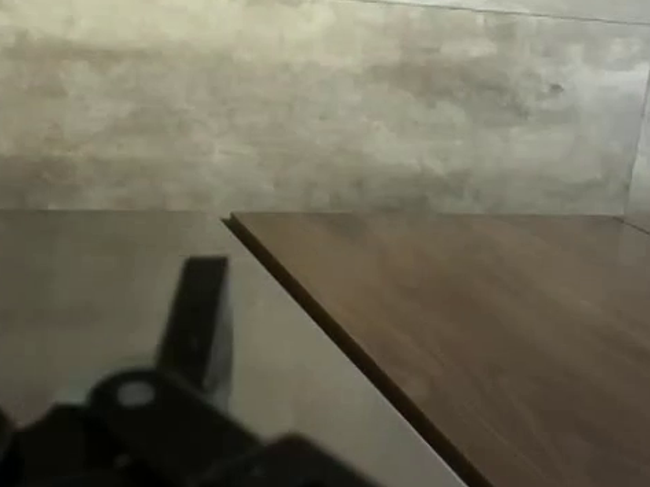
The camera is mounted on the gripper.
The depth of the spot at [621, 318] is 888 millimetres.
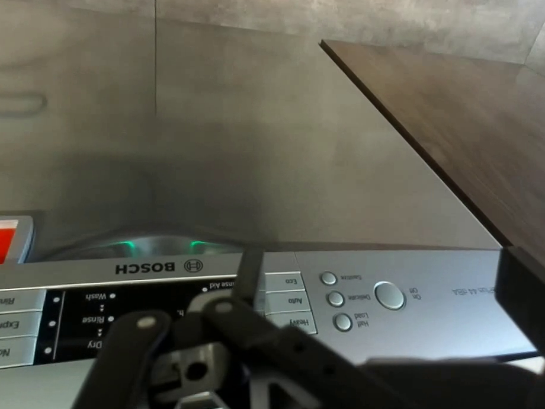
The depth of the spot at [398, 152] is 485 millimetres.
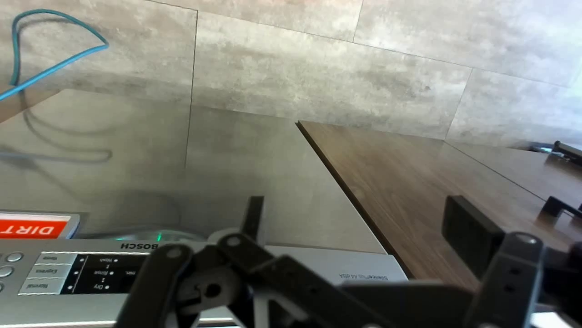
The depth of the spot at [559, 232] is 609 millimetres.
